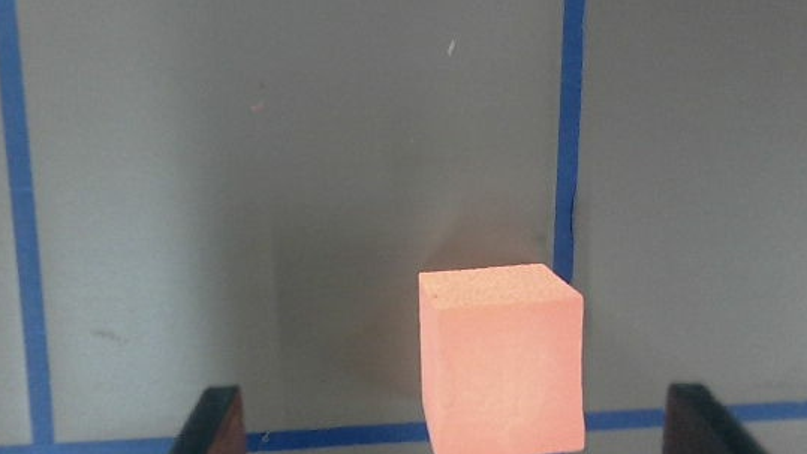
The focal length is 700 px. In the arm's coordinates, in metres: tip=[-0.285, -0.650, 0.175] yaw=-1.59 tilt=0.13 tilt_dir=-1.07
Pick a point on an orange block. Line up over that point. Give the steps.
Orange block: pixel (500, 328)
Where the gripper would land: (391, 266)
Gap right in the picture ≈ 0.040 m
Gap up in the picture ≈ -0.017 m
Picture right, in the arm's axes = (cos(yaw), sin(yaw)) = (cos(-1.59), sin(-1.59)) = (-0.019, -1.000)
Picture up, in the arm's axes = (-sin(yaw), cos(yaw)) = (1.000, -0.019)
Move = gap right × picture right + gap up × picture up = 0.040 × (-0.019, -1.000) + (-0.017) × (1.000, -0.019) = (-0.018, -0.040) m
Target = tip + move = (-0.285, -0.650) + (-0.018, -0.040) = (-0.303, -0.690) m
Distance to move = √((-0.018)² + (-0.040)²) = 0.044 m
Lined up before moving (within 0.02 m)? 0.044 ≥ 0.02, so no
